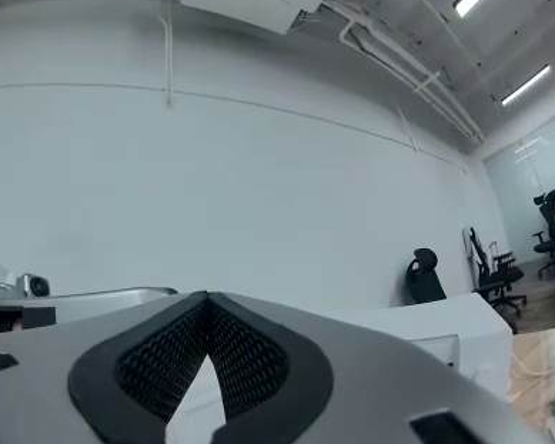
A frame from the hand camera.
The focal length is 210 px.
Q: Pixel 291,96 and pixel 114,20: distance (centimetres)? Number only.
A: 137.9
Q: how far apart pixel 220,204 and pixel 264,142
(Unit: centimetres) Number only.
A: 47.5
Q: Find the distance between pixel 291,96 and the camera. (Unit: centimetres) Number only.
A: 142.5
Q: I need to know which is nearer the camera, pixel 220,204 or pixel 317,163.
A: pixel 220,204
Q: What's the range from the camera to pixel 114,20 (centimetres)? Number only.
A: 77.2
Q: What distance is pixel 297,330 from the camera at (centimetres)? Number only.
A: 8.1
